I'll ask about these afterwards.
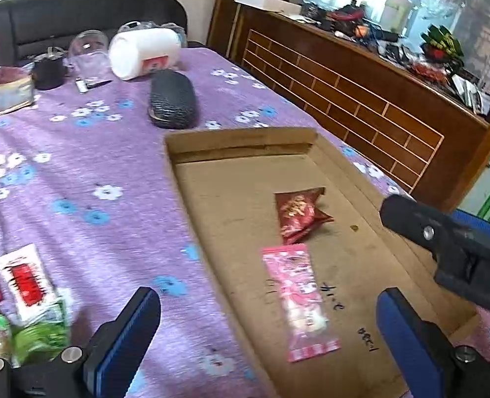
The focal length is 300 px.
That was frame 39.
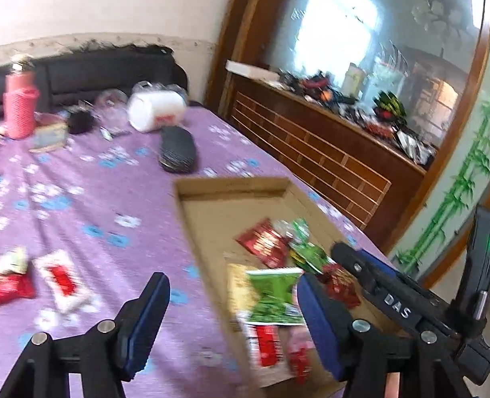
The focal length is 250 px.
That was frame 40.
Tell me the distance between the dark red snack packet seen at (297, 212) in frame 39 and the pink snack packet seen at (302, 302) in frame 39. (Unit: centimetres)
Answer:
9.0 cm.
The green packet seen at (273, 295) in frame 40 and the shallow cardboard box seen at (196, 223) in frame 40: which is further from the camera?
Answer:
The shallow cardboard box.
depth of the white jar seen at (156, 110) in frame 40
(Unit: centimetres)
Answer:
47.0 cm.
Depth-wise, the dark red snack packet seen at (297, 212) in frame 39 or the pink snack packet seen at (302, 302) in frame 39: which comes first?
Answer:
The pink snack packet.
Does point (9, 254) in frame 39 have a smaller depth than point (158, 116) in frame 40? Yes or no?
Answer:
Yes.
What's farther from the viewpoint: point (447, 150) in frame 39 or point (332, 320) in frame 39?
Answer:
Point (447, 150) in frame 39.
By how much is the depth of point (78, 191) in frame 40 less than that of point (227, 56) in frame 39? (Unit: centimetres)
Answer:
121.1 cm.
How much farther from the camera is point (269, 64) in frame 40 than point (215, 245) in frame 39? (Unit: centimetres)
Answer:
118.2 cm.
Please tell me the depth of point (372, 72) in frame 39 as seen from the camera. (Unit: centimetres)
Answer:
85.2 cm.
